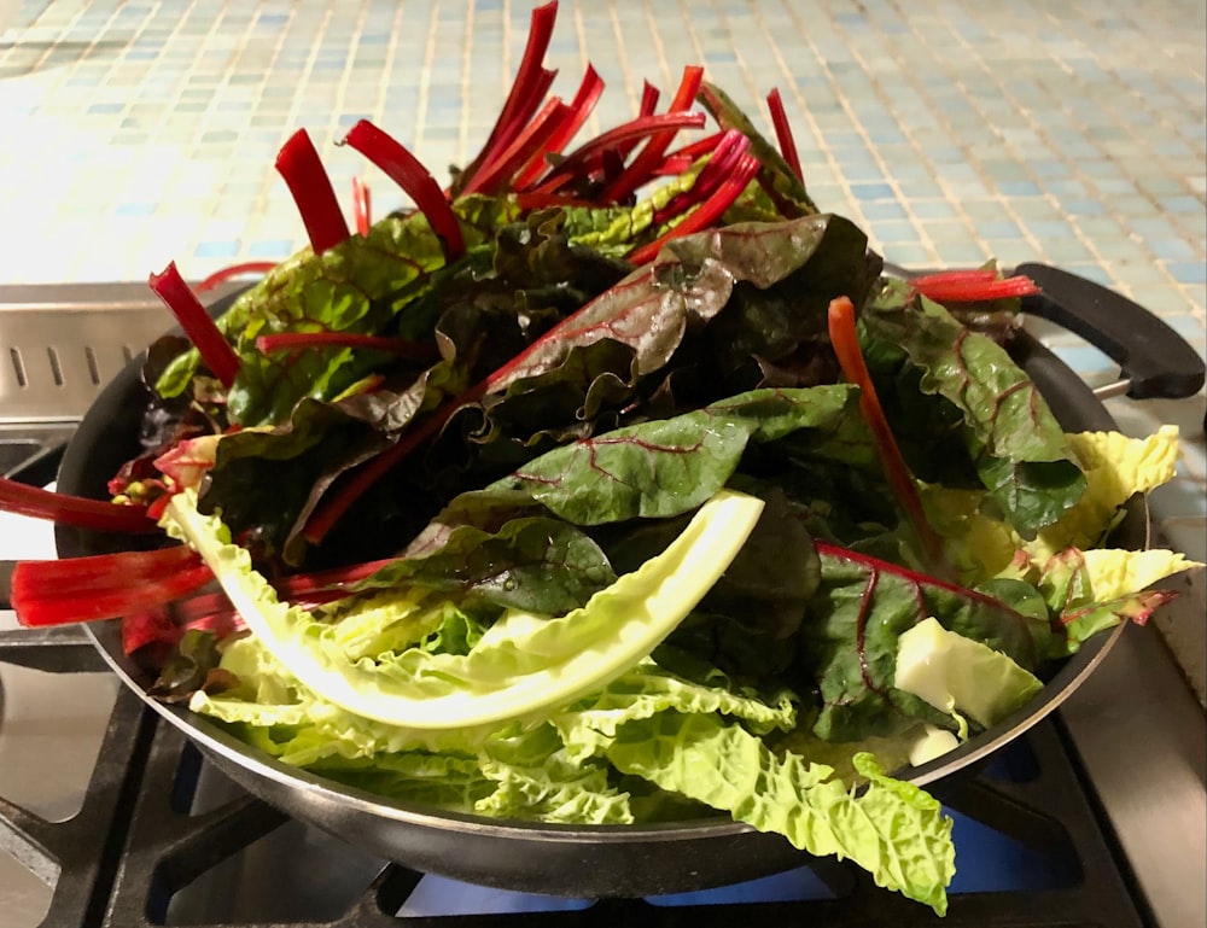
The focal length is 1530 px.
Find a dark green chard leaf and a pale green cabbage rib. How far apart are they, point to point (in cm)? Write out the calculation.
Dark green chard leaf: at (676, 456), depth ≈ 42.8 cm
Pale green cabbage rib: at (507, 651), depth ≈ 41.5 cm
Difference across the image ≈ 7.0 cm
Depth difference = 42.8 - 41.5 = 1.3 cm
Straight-line distance = sqrt(difference across the image^2 + depth difference^2) = sqrt(7.0^2 + 1.3^2) = 7.1 cm
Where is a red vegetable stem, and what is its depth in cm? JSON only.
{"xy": [881, 430], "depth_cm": 47.6}
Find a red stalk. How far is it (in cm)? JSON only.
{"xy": [505, 372], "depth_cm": 46.9}
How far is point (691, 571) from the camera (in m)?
0.416
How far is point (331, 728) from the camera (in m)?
0.414
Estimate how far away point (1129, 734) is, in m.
0.535
